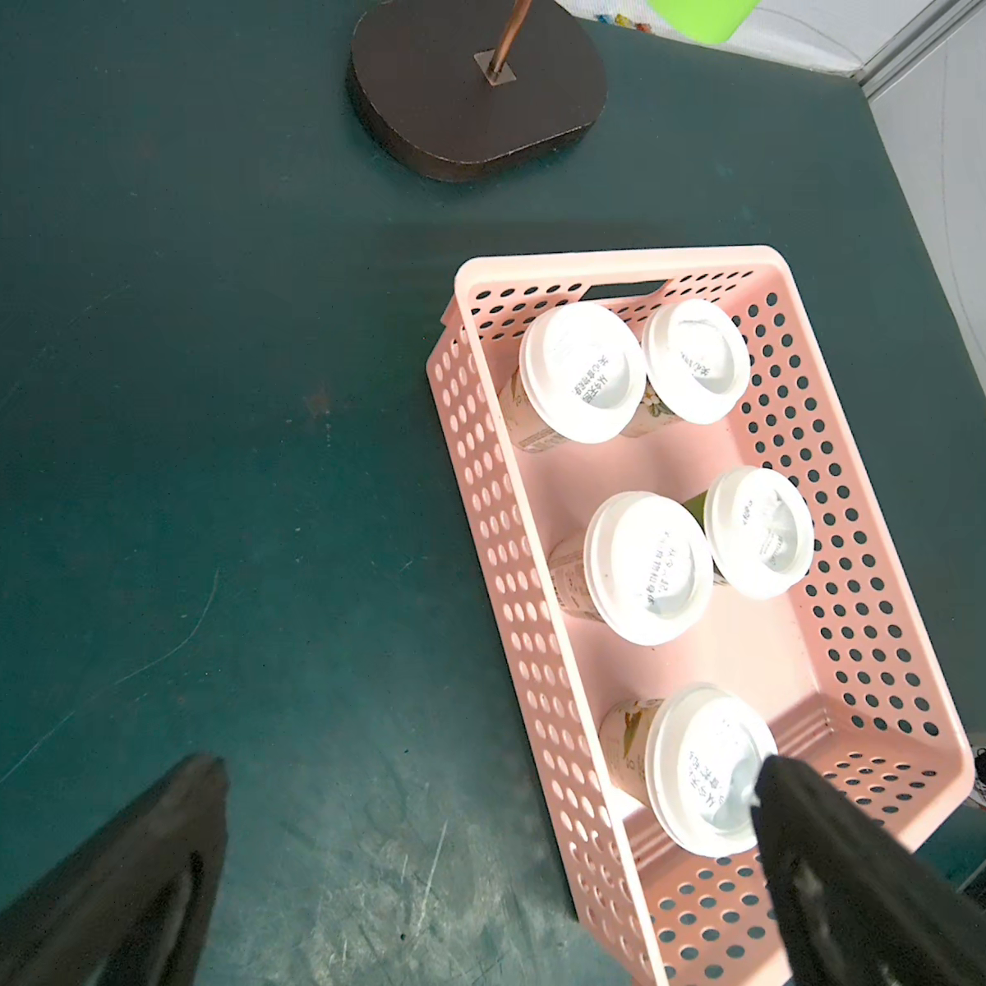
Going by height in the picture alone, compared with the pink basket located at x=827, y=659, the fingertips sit lower.
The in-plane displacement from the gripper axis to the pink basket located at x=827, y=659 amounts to 0.238 m right and 0.197 m down.
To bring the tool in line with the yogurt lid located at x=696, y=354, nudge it right.
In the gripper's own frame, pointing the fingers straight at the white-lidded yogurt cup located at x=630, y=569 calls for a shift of 0.068 m right and 0.075 m down.
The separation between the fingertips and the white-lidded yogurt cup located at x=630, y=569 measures 0.193 m.
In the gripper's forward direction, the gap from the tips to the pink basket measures 0.233 m.
